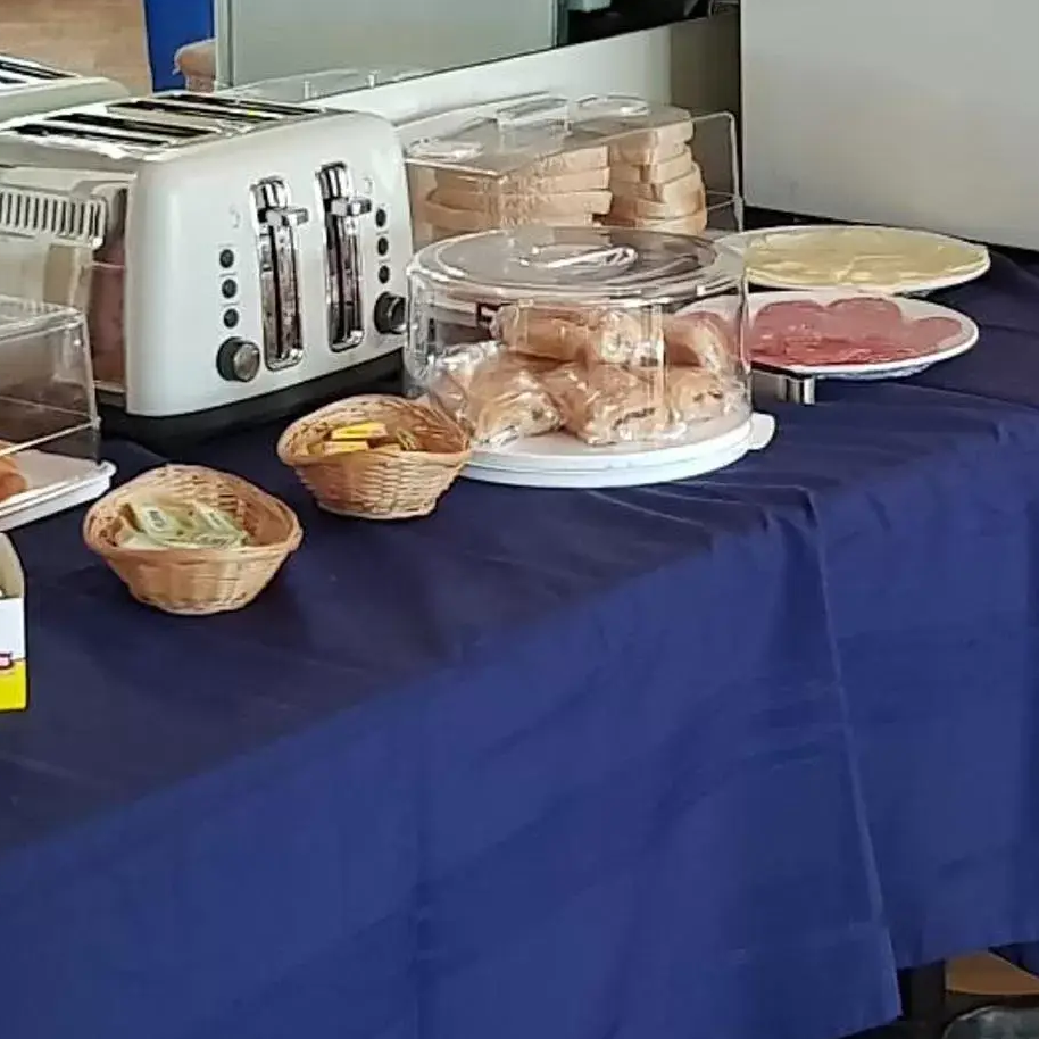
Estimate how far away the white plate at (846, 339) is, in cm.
229.1
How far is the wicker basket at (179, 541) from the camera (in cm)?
176.6
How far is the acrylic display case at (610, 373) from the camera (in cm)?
209.6
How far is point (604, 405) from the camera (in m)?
2.051
